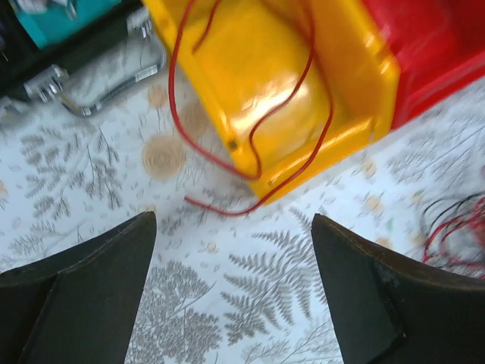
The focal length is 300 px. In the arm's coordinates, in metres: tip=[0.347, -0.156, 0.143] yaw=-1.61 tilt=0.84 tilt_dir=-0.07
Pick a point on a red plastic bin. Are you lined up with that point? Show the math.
Red plastic bin: at (435, 37)
Where the gripper would land, going straight down: (230, 198)
Gap right in the image ≈ 0.183 m
Gap up in the image ≈ 0.147 m
Image right, in the arm's axes = (cos(yaw), sin(yaw)) = (cos(-1.61), sin(-1.61)) = (-0.039, -0.999)
Image up, in the arm's axes = (-sin(yaw), cos(yaw)) = (0.999, -0.039)
Move = gap right × image right + gap up × image up = 0.183 × (-0.039, -0.999) + 0.147 × (0.999, -0.039) = (0.140, -0.189) m
New position = tip + move = (0.347, -0.156) + (0.140, -0.189) = (0.487, -0.345) m
Distance to move = √(0.140² + (-0.189)²) = 0.235 m
Lined up (within 0.02 m)? 0.235 ≥ 0.02, so no
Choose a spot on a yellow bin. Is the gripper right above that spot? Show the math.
Yellow bin: at (248, 64)
Where the gripper would land, going straight down: (230, 198)
Gap right in the image ≈ 0.014 m
Gap up in the image ≈ 0.120 m
Image right, in the arm's axes = (cos(yaw), sin(yaw)) = (cos(-1.61), sin(-1.61)) = (-0.039, -0.999)
Image up, in the arm's axes = (-sin(yaw), cos(yaw)) = (0.999, -0.039)
Move = gap right × image right + gap up × image up = 0.014 × (-0.039, -0.999) + 0.120 × (0.999, -0.039) = (0.119, -0.019) m
New position = tip + move = (0.347, -0.156) + (0.119, -0.019) = (0.466, -0.175) m
Distance to move = √(0.119² + (-0.019)²) = 0.121 m
Lined up (within 0.02 m)? 0.121 ≥ 0.02, so no
